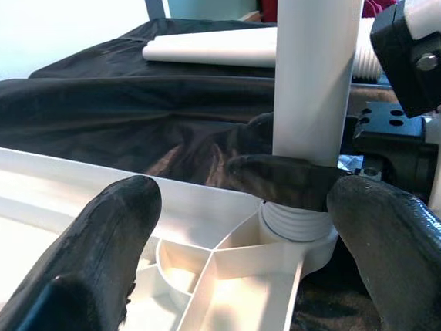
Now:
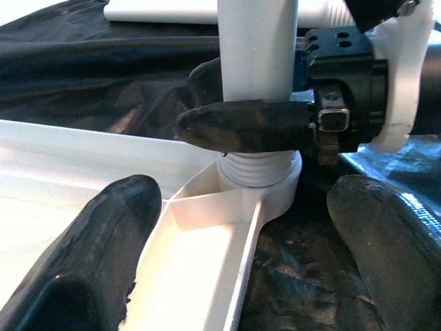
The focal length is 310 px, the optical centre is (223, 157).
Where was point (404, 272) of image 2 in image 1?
on the gripper
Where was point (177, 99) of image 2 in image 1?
[213, 141]
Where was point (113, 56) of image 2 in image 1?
[153, 98]
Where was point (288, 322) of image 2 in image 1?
out of view
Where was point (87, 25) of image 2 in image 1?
[127, 65]
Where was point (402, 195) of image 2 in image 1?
on the gripper
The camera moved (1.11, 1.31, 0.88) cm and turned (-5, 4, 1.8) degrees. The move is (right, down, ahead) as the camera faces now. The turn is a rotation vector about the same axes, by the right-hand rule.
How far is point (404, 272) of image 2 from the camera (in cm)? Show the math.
Match in image 1: it moves with the camera, so can't triangulate
Depth by eye: about 6.7 cm
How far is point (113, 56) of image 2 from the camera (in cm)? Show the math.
Match in image 1: (153, 98)
Lens distortion: small
Without the rotation = (153, 98) rotated by (5, -4, -1.8) degrees = (126, 71)
Disparity in y = 71 - 56 = 15 px
Pixels from centre = 71 - 157 = -86 px
Depth = (focal length * move down - pixels from centre * move ahead) / disparity = (310 * 1.31 - (-86) * 0.88) / 15 = (406.1 - (-75.68)) / 15 = 481.78 / 15 = 32.1 cm
